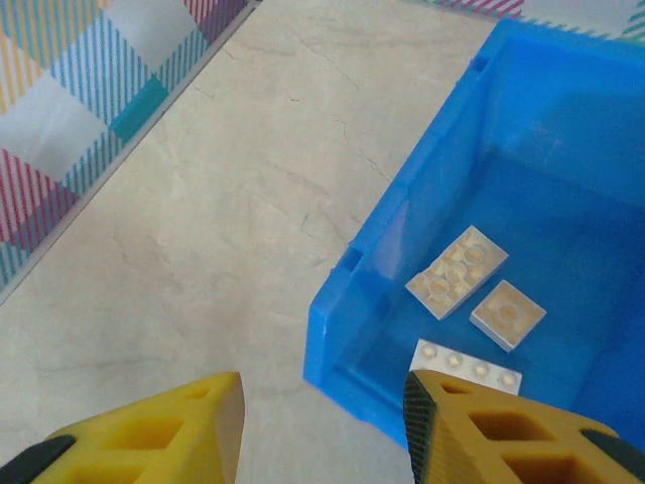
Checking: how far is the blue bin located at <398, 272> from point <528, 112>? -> About 13.3 centimeters
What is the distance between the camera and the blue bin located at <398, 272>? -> About 25.7 centimeters
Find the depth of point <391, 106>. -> About 36.4 centimeters
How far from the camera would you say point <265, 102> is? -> About 40.6 centimeters
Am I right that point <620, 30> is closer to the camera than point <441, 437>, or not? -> No
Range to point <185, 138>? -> About 41.5 centimeters
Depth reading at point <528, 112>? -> About 25.4 centimeters
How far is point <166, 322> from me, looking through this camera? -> About 33.7 centimeters
